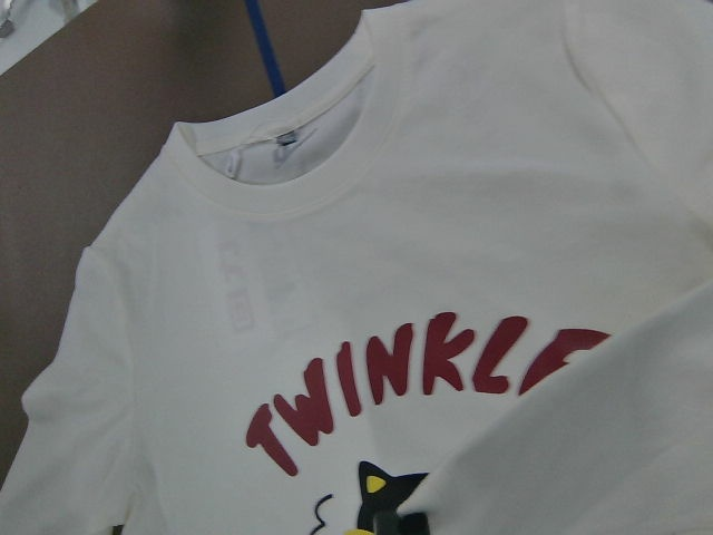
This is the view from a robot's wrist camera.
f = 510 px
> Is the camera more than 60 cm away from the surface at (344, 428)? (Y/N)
N.
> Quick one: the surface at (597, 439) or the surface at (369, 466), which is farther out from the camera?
surface at (369, 466)
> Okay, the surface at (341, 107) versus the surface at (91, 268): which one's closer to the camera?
surface at (341, 107)
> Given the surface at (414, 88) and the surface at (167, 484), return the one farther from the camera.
surface at (167, 484)
